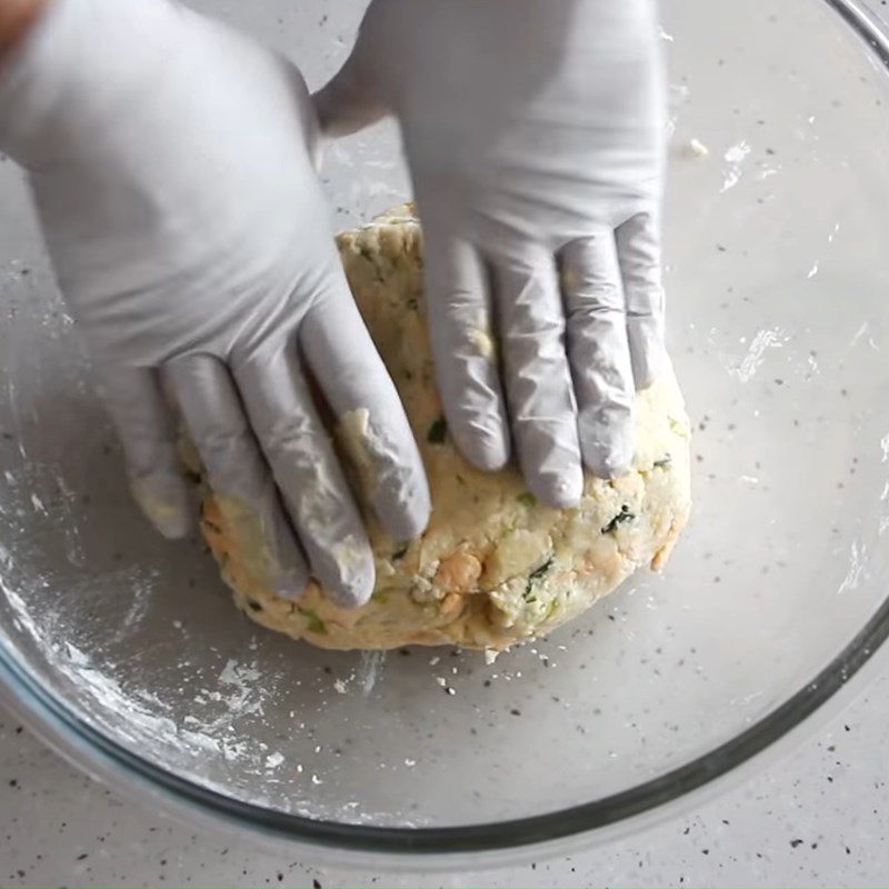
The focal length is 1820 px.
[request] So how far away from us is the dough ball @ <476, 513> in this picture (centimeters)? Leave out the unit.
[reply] 62.1
